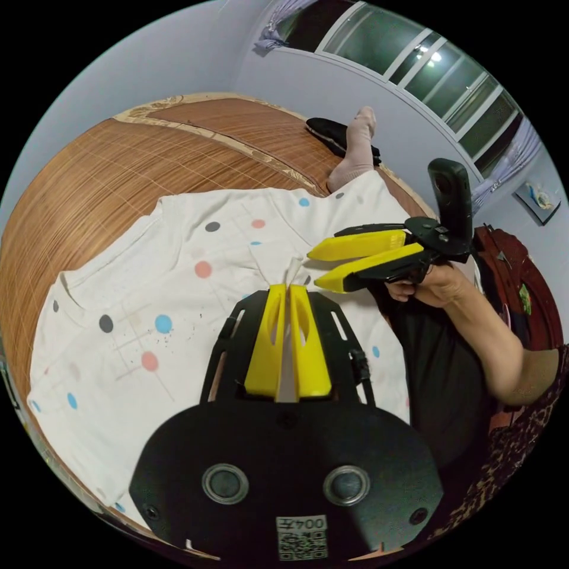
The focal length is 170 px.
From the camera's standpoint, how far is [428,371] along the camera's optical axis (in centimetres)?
28.0

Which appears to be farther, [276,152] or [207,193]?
[276,152]

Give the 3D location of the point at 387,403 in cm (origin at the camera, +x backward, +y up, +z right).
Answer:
(-27.0, -24.2, 21.6)

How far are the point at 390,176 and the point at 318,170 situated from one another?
87.5cm

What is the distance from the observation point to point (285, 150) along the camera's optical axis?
0.50 meters

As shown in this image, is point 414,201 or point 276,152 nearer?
point 276,152

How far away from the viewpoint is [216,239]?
0.27 meters

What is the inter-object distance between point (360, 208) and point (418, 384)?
45.8 cm

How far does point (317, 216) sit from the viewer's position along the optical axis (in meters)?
0.36

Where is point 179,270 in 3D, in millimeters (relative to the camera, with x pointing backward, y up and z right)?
(-226, 30, -163)

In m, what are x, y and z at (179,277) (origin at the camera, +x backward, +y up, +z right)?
(-0.222, 0.019, -0.161)

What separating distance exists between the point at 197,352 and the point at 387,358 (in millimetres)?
366

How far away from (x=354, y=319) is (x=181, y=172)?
53.0 centimetres

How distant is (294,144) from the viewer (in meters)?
0.56

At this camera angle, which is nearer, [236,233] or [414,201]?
[236,233]

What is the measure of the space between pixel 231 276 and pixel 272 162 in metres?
0.42

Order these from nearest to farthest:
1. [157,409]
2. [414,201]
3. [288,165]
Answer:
[157,409] → [288,165] → [414,201]

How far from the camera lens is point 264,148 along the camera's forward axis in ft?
1.50

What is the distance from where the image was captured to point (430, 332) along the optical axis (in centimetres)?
29.8

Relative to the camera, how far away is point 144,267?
0.21m

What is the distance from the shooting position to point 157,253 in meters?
0.23

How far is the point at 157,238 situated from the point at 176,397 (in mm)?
256

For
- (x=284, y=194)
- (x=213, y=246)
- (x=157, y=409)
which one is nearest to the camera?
(x=157, y=409)
